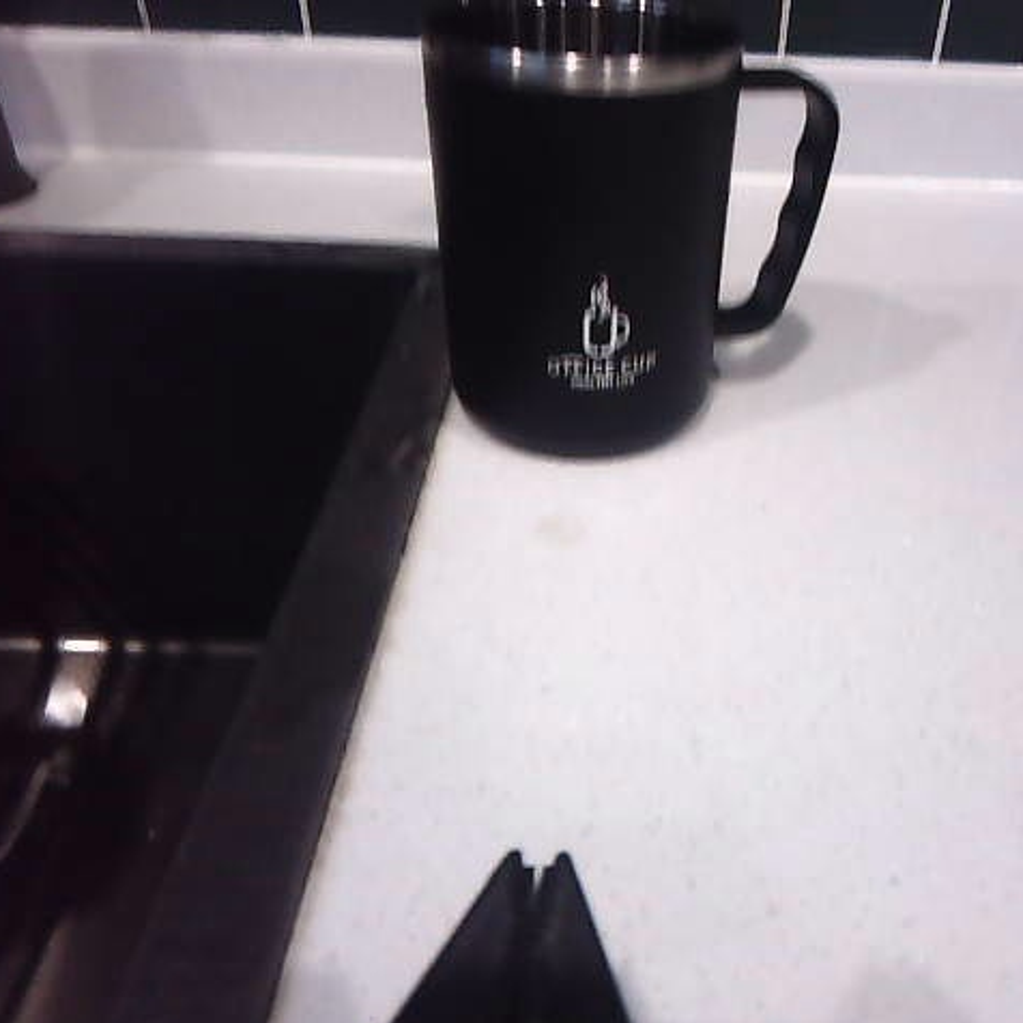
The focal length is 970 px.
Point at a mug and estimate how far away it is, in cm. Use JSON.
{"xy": [581, 117], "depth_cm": 23.4}
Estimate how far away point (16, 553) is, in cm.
46.7
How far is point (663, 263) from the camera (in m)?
0.264
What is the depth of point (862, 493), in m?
0.287
